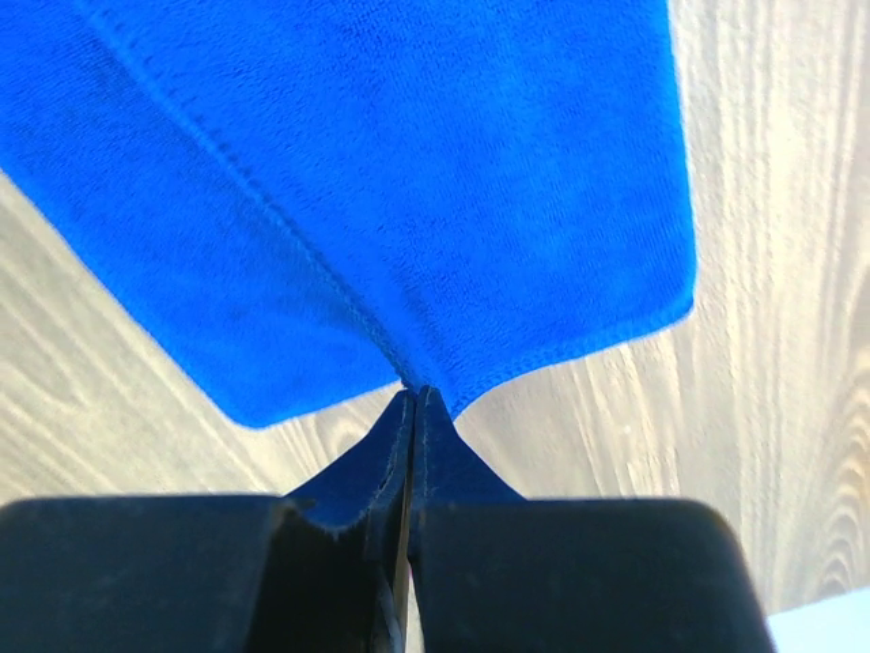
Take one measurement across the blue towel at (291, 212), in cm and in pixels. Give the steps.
Actual size ≈ 18.5 cm
Edge pixels: (44, 212), (689, 212)
Size in the image = 689 − 44 = 645 px
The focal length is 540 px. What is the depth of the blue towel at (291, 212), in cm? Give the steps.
Distance = focal length × actual size / size in the image = 540 × 18.5 / 645 = 15.5 cm
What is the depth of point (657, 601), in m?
0.030
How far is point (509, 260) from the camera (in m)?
0.164
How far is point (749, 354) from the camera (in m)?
0.216
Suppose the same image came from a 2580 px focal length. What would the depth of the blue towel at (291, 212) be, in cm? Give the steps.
Distance = focal length × actual size / size in the image = 2580 × 18.5 / 645 = 74.0 cm
